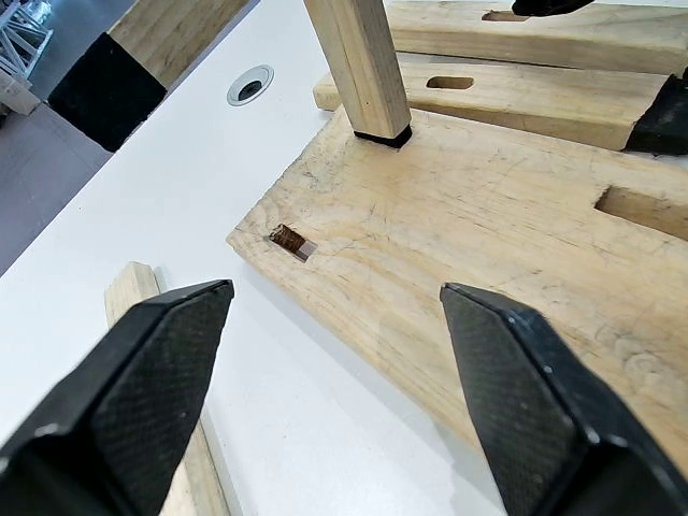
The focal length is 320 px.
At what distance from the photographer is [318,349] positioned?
18.6cm

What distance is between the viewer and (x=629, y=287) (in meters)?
0.118

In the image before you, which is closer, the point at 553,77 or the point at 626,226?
the point at 626,226

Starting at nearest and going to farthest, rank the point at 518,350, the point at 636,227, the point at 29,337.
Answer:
1. the point at 518,350
2. the point at 636,227
3. the point at 29,337

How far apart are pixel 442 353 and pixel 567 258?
0.204ft

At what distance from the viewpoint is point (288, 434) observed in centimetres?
17.2

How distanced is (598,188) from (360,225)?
10.6 centimetres

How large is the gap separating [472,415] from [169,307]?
7.5 cm

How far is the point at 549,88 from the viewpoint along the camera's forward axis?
0.565 feet

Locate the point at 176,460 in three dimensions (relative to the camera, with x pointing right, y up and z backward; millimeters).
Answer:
(-36, -40, -70)

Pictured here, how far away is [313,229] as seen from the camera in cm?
18.8

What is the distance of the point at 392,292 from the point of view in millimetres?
152

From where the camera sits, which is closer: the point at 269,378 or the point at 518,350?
the point at 518,350

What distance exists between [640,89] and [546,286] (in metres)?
0.114

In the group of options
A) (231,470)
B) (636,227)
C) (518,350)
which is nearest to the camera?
(518,350)

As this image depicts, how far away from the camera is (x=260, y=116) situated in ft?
1.016

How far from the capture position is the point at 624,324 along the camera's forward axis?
114 mm

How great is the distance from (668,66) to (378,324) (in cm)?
19.1

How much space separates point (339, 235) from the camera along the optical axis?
179 mm

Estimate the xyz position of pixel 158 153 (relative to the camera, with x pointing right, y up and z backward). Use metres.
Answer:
(-0.200, 0.131, -0.353)

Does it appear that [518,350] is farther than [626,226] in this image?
No

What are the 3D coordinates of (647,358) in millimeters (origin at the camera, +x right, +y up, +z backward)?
(100, -28, -107)

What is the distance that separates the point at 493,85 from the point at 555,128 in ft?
0.150
